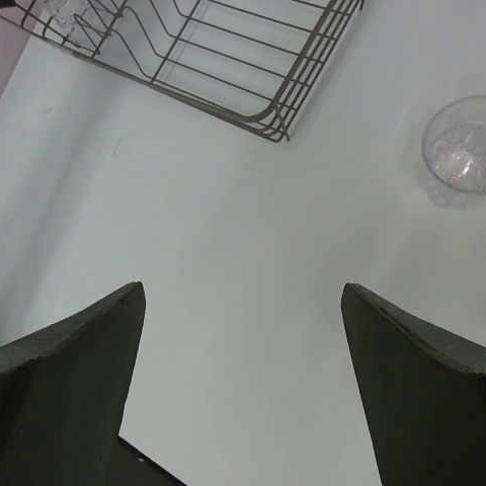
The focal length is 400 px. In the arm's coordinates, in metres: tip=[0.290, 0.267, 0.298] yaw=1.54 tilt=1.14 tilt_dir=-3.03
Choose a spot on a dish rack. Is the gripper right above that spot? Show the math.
Dish rack: pixel (244, 61)
Spot straight below the gripper: (330, 318)
Offset right in the image ~ -0.083 m
Offset up in the image ~ 0.310 m
Image right, in the arm's axes = (cos(yaw), sin(yaw)) = (cos(1.54), sin(1.54)) = (0.031, 1.000)
Image up, in the arm's axes = (-sin(yaw), cos(yaw)) = (-1.000, 0.031)
Move = offset right * image right + offset up * image up = -0.083 * (0.031, 1.000) + 0.310 * (-1.000, 0.031) = (-0.313, -0.073) m
Goal = tip + move = (0.290, 0.267) + (-0.313, -0.073) = (-0.023, 0.194) m
Length of the move = sqrt((-0.313)**2 + (-0.073)**2) = 0.321 m
Lined up (within 0.02 m)? 0.321 >= 0.02, so no
